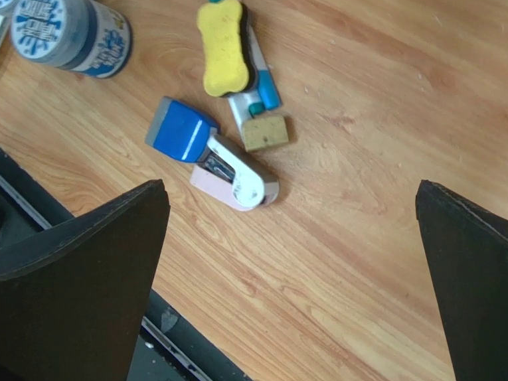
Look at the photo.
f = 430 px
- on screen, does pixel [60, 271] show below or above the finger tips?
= below
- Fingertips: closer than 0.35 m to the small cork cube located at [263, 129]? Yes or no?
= yes
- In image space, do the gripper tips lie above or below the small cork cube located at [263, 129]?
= below
